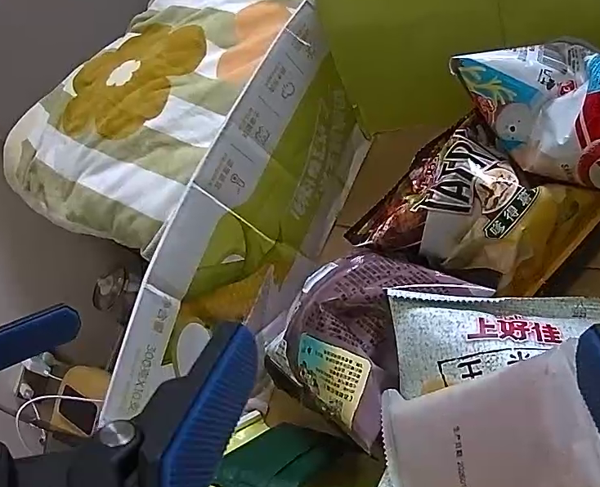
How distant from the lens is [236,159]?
0.978ft

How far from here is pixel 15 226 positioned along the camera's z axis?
1107 mm

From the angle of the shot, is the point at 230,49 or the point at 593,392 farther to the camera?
the point at 230,49

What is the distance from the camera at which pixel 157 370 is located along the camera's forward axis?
0.273 meters

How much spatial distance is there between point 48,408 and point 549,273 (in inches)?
45.95

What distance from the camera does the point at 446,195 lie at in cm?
24.8

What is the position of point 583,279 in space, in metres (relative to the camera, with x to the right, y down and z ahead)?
(0.161, 0.023, 0.255)

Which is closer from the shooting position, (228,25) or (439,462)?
(439,462)

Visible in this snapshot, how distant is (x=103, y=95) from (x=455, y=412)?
89.7 cm

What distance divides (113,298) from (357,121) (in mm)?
1042

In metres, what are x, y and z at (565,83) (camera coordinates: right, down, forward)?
(0.133, -0.081, 0.219)

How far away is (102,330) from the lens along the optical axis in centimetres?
128.0

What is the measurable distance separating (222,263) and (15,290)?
1.079 meters

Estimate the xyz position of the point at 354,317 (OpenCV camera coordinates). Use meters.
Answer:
(0.026, 0.037, 0.246)

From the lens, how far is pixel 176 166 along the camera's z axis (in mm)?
797

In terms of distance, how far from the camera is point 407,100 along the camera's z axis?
343 mm

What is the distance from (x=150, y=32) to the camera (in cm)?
94.2

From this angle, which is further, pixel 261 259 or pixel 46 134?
pixel 46 134

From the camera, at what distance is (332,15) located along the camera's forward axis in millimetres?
314

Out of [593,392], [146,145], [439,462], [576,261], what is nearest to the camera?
[593,392]

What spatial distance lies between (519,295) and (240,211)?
0.555 feet

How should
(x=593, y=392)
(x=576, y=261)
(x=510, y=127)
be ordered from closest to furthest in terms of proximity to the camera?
1. (x=593, y=392)
2. (x=510, y=127)
3. (x=576, y=261)
